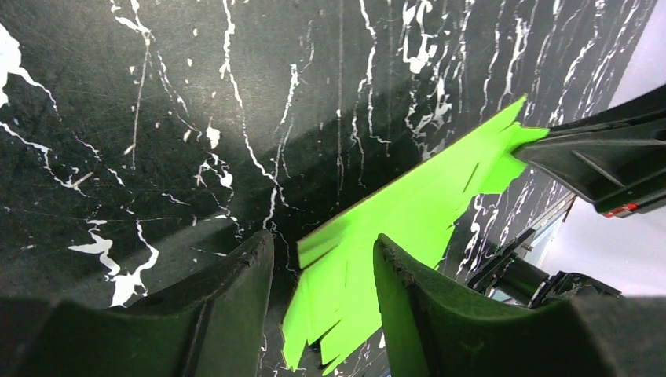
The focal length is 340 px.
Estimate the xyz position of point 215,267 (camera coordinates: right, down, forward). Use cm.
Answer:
(-3.1, 2.1, 9.4)

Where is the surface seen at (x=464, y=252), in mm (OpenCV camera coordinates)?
(168, 74, 413)

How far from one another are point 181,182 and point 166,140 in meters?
0.019

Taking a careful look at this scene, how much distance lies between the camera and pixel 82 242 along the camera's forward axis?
0.127m

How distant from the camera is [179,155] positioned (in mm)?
137

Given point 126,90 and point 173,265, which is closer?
point 126,90

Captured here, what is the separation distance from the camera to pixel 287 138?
0.167 meters

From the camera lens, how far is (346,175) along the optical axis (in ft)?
0.685

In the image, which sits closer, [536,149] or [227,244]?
[227,244]

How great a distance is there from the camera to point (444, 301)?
68 millimetres

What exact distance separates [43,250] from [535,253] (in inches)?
31.21

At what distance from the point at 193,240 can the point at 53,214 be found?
0.181ft

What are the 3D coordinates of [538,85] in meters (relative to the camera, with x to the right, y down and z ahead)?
(0.213, -0.107, 0.338)

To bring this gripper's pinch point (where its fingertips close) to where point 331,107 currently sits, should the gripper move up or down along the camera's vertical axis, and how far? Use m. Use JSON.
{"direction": "up", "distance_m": 0.061}

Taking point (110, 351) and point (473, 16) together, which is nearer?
point (110, 351)

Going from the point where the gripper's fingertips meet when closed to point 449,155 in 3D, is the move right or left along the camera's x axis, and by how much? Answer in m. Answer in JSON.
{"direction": "right", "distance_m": 0.073}

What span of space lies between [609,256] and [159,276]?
2.767 feet

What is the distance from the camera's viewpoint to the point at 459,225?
36.1 centimetres

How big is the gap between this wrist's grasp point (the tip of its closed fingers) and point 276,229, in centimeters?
4.8

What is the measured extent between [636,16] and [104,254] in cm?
64.1

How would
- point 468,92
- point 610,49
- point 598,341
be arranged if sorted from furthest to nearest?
1. point 610,49
2. point 468,92
3. point 598,341

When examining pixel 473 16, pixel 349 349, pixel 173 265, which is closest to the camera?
pixel 173 265

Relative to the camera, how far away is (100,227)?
5.07 inches

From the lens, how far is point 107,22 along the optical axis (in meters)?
0.104

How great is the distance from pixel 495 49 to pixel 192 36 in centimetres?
22.9

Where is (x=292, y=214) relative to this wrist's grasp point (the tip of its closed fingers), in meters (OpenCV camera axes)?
(-0.017, -0.005, 0.044)

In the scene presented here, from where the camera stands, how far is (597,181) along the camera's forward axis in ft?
0.827
